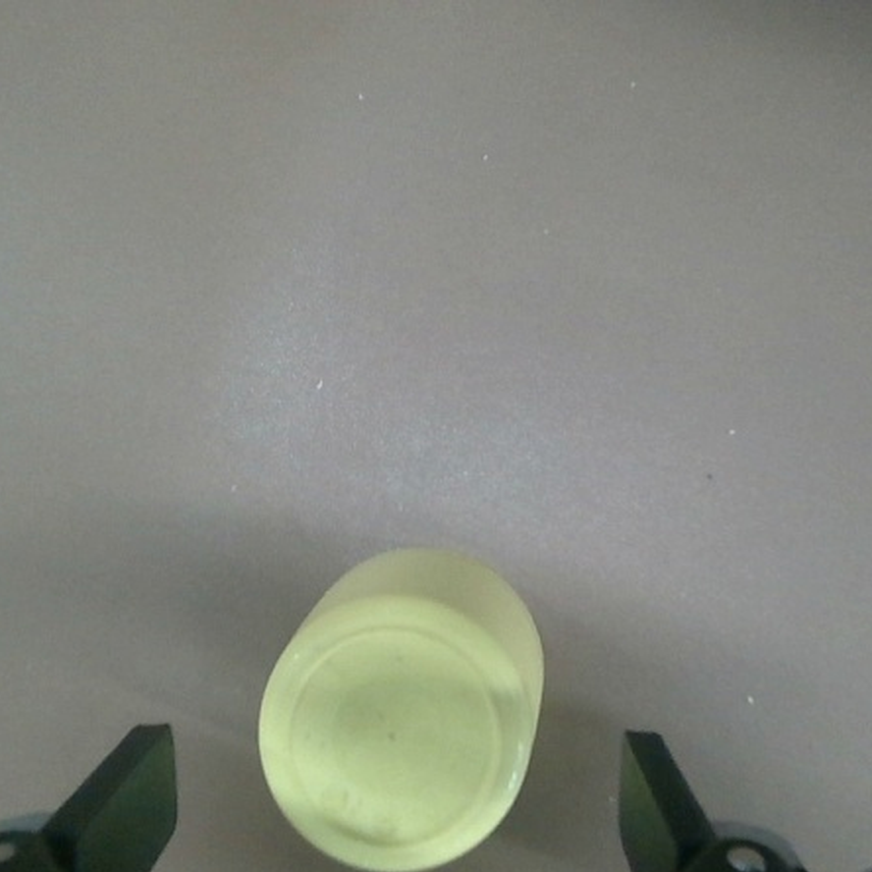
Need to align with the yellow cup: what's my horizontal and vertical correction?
Right 0.1 cm, up 1.0 cm.
